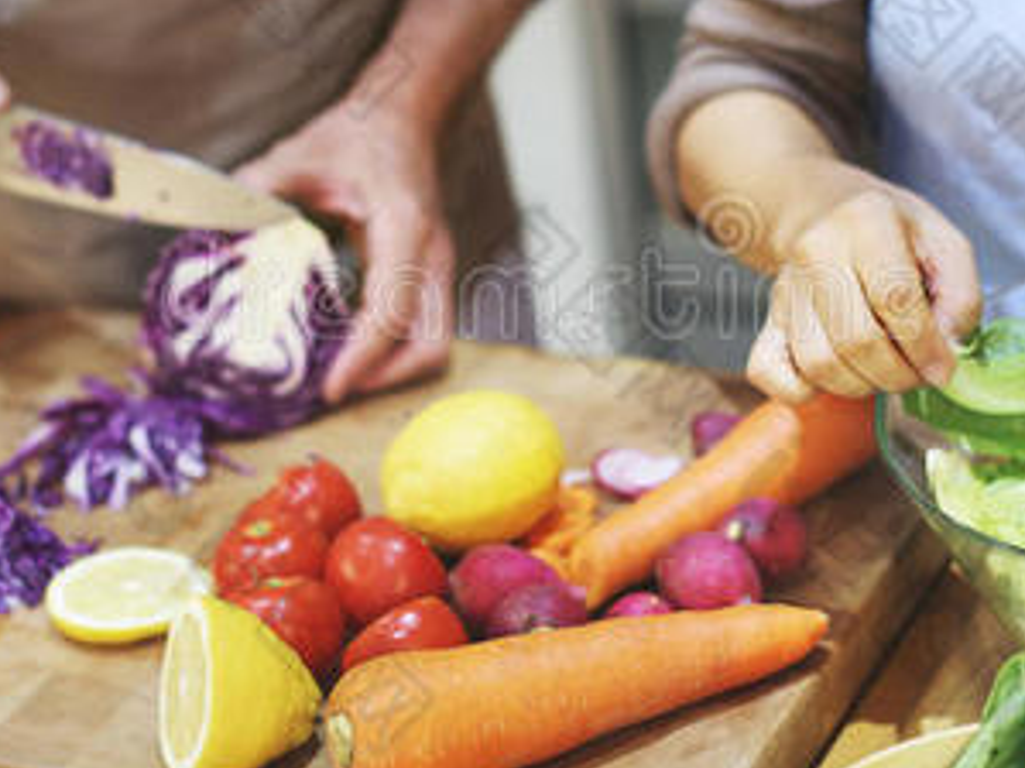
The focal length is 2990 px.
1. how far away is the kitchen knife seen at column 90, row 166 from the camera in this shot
Roughly 1.41 meters.
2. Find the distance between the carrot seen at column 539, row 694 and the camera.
Roughly 1.12 meters.
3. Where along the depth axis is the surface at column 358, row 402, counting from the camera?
Roughly 1.41 meters.
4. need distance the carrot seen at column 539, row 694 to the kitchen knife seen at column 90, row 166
Roughly 0.42 meters.
